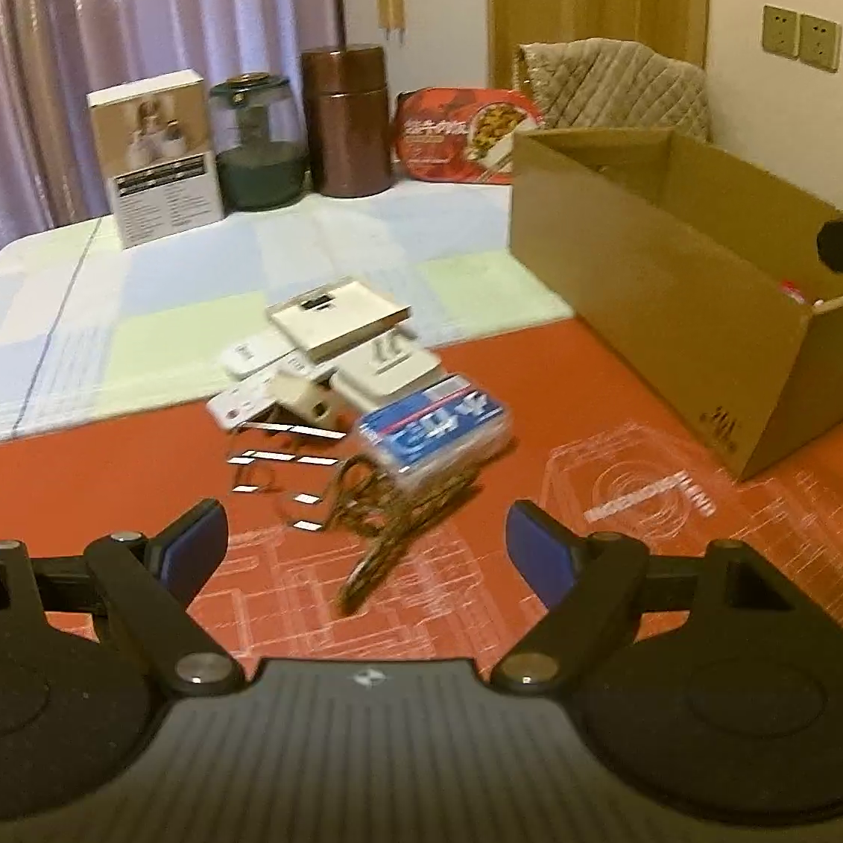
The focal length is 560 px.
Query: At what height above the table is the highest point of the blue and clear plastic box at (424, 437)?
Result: Approximately 3.1 cm
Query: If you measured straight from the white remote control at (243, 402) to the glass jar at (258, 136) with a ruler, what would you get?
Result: Approximately 38.9 cm
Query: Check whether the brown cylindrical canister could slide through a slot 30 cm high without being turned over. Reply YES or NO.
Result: YES
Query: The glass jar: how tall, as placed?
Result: Approximately 15.7 cm
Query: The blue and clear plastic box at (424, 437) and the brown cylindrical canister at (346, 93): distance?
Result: Approximately 48.1 cm
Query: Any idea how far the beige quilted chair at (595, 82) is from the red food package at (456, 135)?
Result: Approximately 28.7 cm
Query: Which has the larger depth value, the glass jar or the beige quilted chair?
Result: The beige quilted chair
